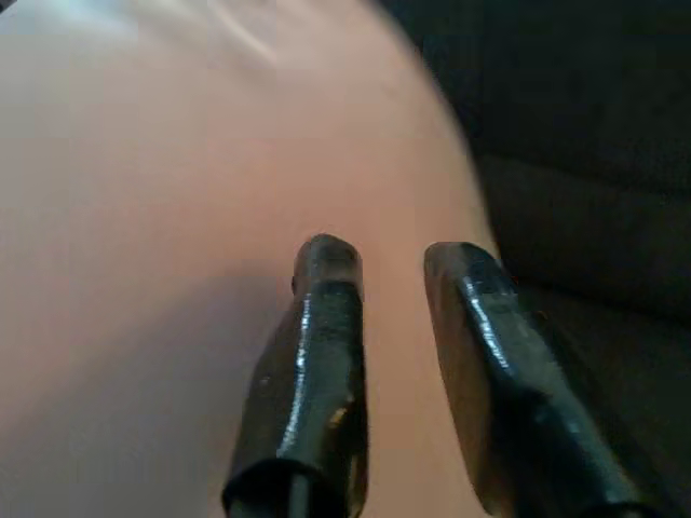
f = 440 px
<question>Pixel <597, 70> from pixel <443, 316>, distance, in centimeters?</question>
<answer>32 cm</answer>
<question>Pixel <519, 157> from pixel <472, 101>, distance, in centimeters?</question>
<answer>6 cm</answer>
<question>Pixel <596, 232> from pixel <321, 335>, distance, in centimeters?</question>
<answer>37 cm</answer>
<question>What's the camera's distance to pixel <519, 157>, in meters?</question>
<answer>0.35 m</answer>
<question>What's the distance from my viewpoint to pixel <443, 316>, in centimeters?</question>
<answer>7 cm</answer>
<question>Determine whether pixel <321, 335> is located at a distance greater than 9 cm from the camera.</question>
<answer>no</answer>
